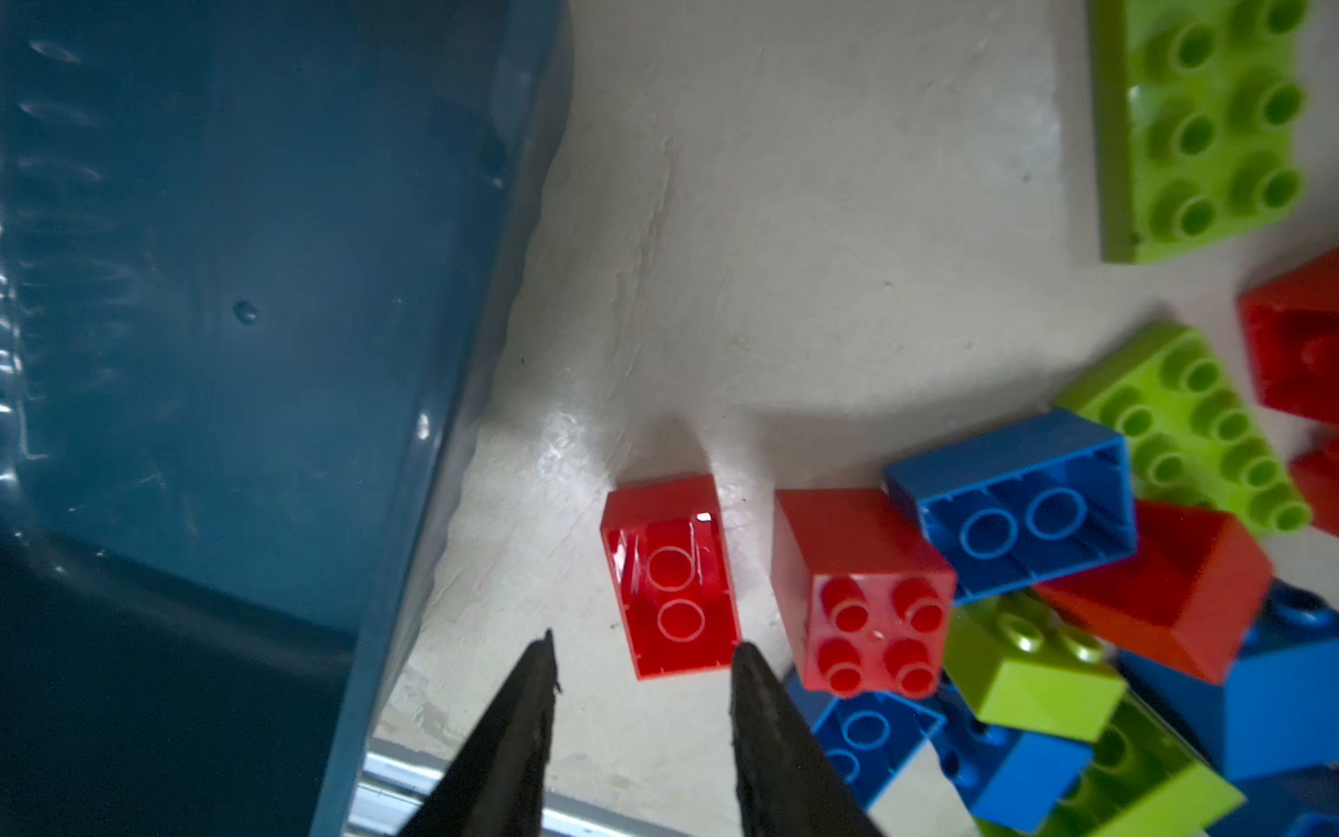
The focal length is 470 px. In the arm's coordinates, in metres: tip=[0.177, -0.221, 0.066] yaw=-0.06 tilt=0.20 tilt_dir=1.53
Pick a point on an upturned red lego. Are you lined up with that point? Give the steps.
Upturned red lego: pixel (670, 576)
Going straight down, the gripper lands at: (650, 585)
Gap right in the image ~ 0.005 m
Gap up in the image ~ 0.002 m
Image right, in the arm's axes = (cos(yaw), sin(yaw)) = (cos(-0.06), sin(-0.06)) = (0.998, -0.060)
Image up, in the arm's axes = (-sin(yaw), cos(yaw)) = (0.060, 0.998)
Move = gap right * image right + gap up * image up = 0.005 * (0.998, -0.060) + 0.002 * (0.060, 0.998) = (0.005, 0.002) m
Target = tip + move = (0.177, -0.221) + (0.005, 0.002) = (0.182, -0.219) m
Length of the move = sqrt(0.005**2 + 0.002**2) = 0.005 m
Lined up (within 0.02 m)? 0.005 < 0.02, so yes
